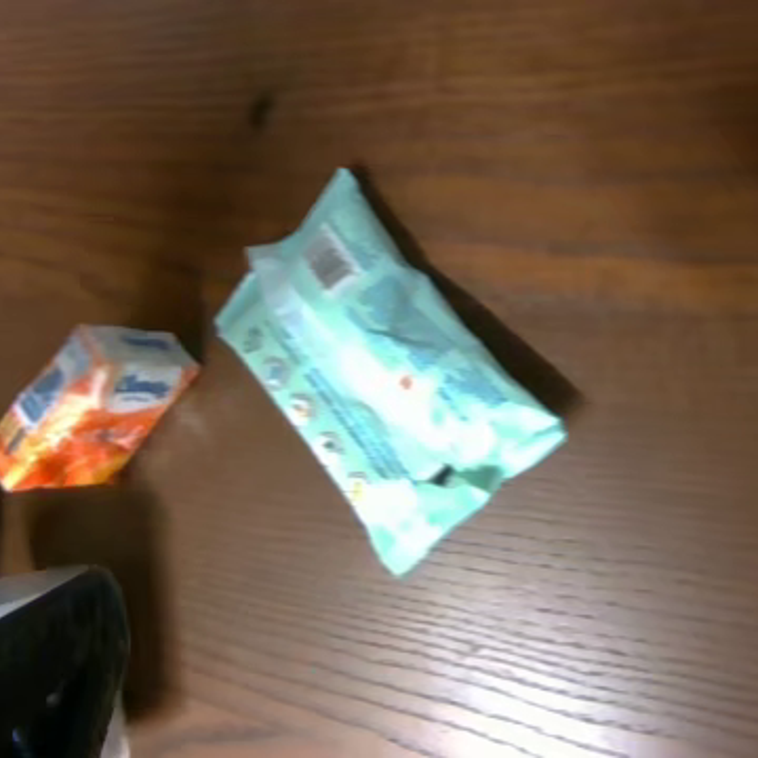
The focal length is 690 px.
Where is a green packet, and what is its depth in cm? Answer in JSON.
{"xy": [420, 424], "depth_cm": 23.8}
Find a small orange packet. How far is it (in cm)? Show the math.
Position in the image: (78, 422)
Edge pixels: (24, 489), (151, 331)
Apparent size = √((151 − 24)² + (489 − 331)²) = 203 px
Actual size ≈ 7.9 cm
Depth = focal length × actual size / apparent size = 690 × 7.9 / 203 = 26.9 cm
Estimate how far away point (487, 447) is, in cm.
23.3
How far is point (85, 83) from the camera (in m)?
0.322
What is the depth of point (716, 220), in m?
0.230
